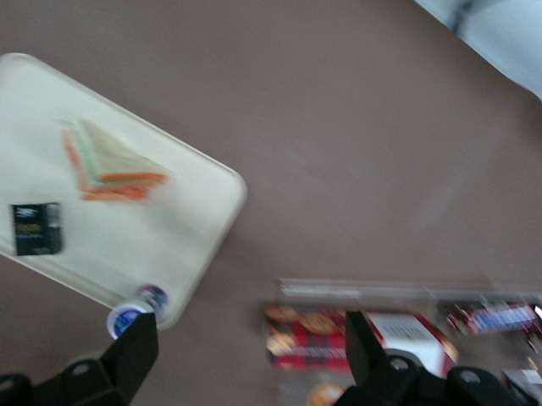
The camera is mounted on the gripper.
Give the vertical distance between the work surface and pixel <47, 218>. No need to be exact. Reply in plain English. Its height is 2 centimetres.
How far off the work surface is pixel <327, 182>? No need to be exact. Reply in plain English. Its height is 0 centimetres.
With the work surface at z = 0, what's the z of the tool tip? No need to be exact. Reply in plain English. The tips are 33 centimetres up.
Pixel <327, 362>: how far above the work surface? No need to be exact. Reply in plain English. Its height is 11 centimetres.
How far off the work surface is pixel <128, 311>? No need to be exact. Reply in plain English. Its height is 8 centimetres.
